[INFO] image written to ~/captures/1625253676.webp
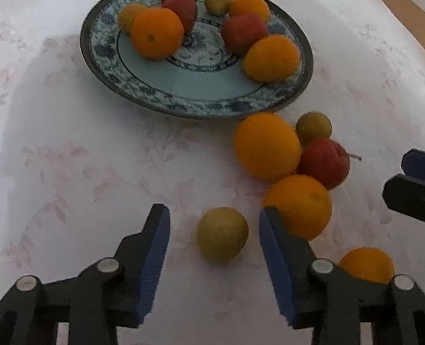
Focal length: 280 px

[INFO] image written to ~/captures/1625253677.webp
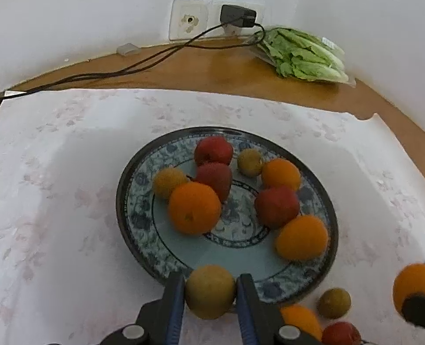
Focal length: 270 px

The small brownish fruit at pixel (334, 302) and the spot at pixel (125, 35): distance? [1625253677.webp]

49.0 cm

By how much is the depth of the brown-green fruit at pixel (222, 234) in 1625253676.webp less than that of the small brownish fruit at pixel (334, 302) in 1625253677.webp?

3.2 cm

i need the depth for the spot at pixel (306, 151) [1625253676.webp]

14.9 cm

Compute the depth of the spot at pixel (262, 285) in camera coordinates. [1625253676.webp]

13.3 cm

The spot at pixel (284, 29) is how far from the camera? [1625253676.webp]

21.3 cm

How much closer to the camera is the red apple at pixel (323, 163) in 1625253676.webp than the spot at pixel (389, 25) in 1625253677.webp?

35.2 cm

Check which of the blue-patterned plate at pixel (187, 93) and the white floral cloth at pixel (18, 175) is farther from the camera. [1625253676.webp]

The blue-patterned plate

